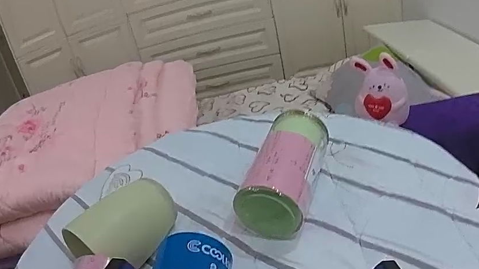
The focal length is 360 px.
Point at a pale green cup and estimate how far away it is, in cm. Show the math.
Position in the image: (127, 225)
Endpoints: (102, 199), (148, 259)
Span in the image = √((148 − 102)² + (259 − 199)²) = 76 px
Physical span ≈ 7.2 cm
Depth = focal length × physical span / span in the image = 360 × 7.2 / 76 = 34.1 cm
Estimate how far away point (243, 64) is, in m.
2.013
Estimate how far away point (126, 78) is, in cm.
136.9
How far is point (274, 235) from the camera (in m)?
0.333
